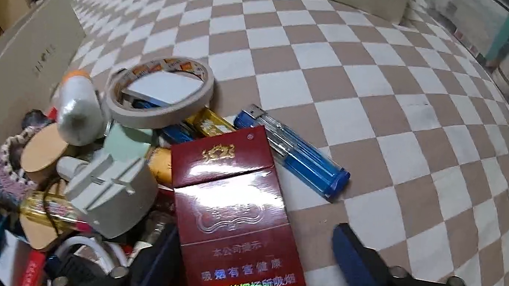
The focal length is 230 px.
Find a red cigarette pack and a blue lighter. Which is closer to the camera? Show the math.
Red cigarette pack: pixel (234, 221), depth ~ 10.5 cm
Blue lighter: pixel (293, 155), depth ~ 14.2 cm
Depths: 10.5 < 14.2
Closer to the camera: red cigarette pack
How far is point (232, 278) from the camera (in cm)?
9.5
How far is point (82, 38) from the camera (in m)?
0.259
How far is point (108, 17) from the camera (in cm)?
27.3
